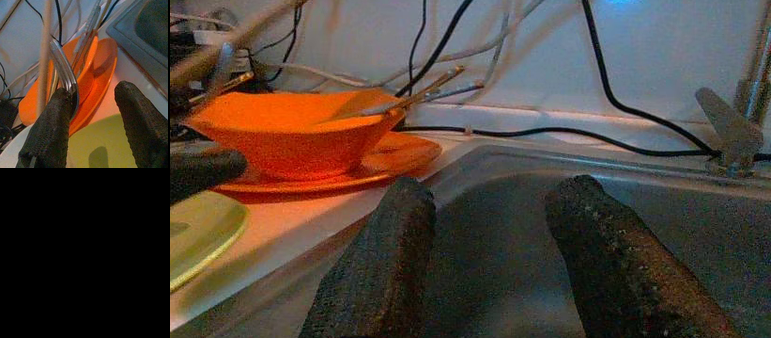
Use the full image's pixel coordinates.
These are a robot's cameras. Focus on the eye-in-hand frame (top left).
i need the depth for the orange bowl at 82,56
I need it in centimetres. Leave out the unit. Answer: 23.0
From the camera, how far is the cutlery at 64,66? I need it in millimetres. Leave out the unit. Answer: 107
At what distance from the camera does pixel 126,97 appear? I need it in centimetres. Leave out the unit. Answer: 8.3
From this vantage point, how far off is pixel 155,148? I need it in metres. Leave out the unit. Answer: 0.058
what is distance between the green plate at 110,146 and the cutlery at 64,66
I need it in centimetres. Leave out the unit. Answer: 8.9
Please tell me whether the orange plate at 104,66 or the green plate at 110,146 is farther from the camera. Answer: orange plate
